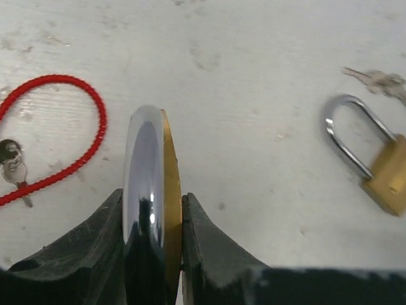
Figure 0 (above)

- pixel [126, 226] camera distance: 9.6cm
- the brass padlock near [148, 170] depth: 10.9cm
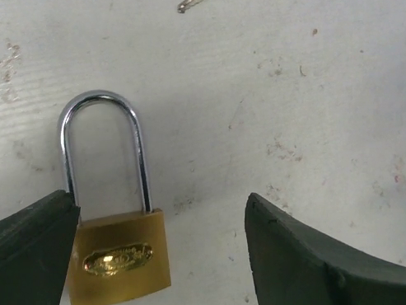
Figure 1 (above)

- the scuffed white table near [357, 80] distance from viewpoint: 26.8cm
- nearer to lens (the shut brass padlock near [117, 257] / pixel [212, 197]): The shut brass padlock near [117, 257]
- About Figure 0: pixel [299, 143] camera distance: 29.8cm
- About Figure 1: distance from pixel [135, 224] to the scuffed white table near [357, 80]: 19.0cm
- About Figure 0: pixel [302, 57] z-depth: 29.8cm
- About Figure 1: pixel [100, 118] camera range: 19.5cm
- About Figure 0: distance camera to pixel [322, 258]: 30.8cm
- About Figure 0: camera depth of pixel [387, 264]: 33.5cm
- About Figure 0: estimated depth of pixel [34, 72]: 22.1cm
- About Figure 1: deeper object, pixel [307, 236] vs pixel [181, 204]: Pixel [181, 204]
